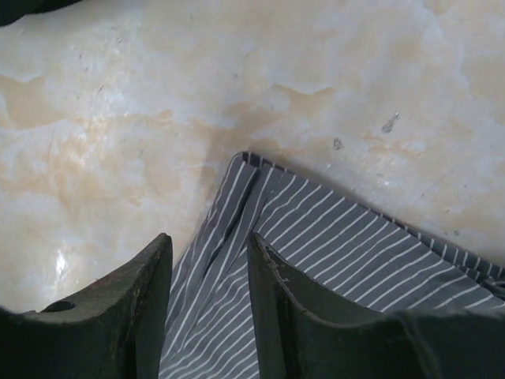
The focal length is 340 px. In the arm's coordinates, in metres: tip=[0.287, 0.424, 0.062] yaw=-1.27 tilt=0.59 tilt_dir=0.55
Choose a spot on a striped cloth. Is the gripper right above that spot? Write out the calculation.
Striped cloth: pixel (396, 270)
Where the gripper would land: (220, 214)
Offset right in the image ~ 0.091 m
Offset up in the image ~ -0.025 m
Image right, in the arm's axes = (cos(yaw), sin(yaw)) = (cos(-1.27), sin(-1.27)) = (0.296, -0.955)
Image up, in the arm's axes = (-sin(yaw), cos(yaw)) = (0.955, 0.296)
Move = offset right * image right + offset up * image up = 0.091 * (0.296, -0.955) + (-0.025) * (0.955, 0.296) = (0.003, -0.094) m
Goal = tip + move = (0.287, 0.424) + (0.003, -0.094) = (0.290, 0.330) m
Length of the move = sqrt(0.003**2 + (-0.094)**2) = 0.094 m
Lined up (within 0.02 m)? 0.094 >= 0.02, so no
